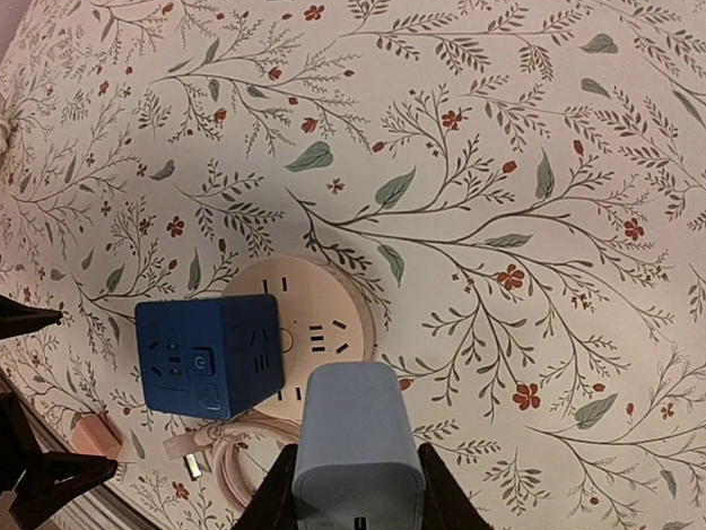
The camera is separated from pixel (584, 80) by 20.8 cm.
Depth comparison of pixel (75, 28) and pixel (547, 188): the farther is pixel (75, 28).
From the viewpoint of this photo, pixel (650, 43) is 19.3 cm away.
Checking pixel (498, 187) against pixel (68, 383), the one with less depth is pixel (498, 187).
